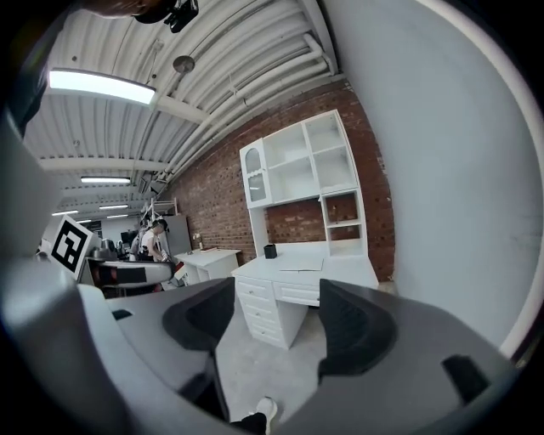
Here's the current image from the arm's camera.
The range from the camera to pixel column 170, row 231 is 2.313 metres.
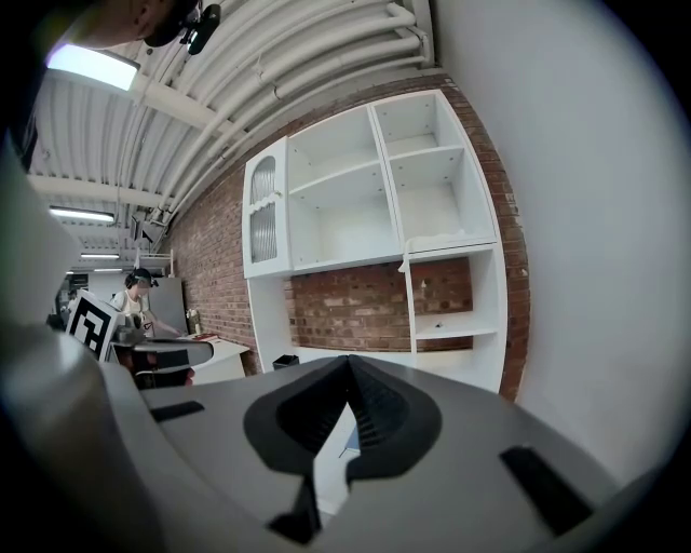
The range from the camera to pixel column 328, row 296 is 0.923 metres.
